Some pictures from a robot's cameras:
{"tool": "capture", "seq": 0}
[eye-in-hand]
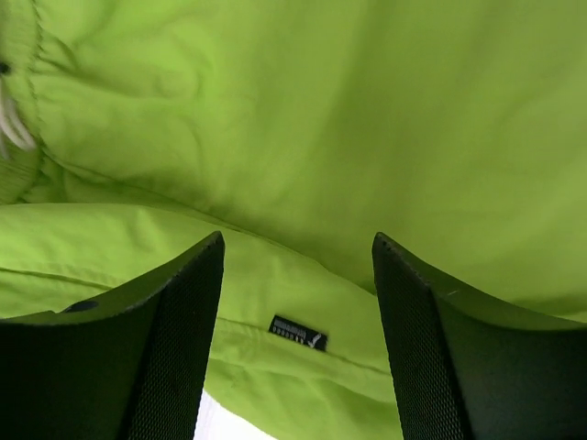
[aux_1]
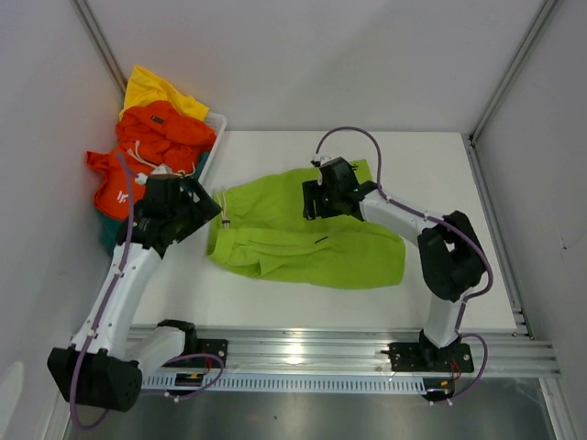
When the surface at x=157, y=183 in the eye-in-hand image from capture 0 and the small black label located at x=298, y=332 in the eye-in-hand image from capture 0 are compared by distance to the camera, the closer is the small black label located at x=298, y=332 in the eye-in-hand image from capture 0.
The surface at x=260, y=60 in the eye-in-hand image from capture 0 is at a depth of 9.4 in.
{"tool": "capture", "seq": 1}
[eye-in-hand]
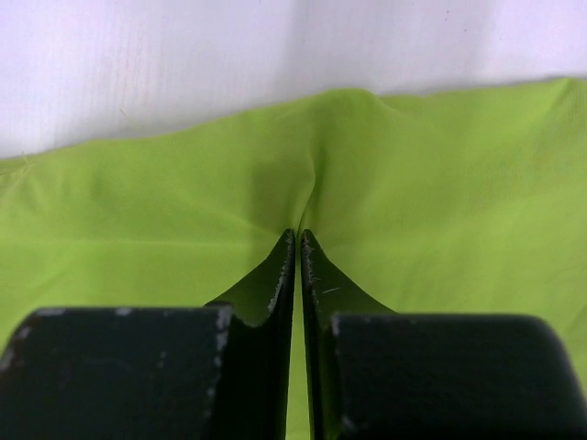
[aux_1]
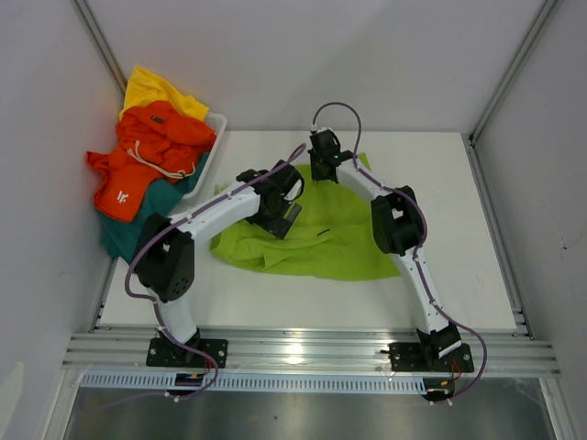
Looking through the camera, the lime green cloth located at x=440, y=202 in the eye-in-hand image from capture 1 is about 6.0 in away.
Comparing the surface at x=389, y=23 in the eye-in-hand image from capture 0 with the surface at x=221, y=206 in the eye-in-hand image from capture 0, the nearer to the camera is the surface at x=389, y=23 in the eye-in-hand image from capture 0.
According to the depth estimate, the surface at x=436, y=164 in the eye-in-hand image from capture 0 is 8.6 in from the camera.
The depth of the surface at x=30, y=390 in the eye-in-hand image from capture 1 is 1.2 in.
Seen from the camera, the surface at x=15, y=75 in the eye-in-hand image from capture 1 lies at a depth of 6.1 in.
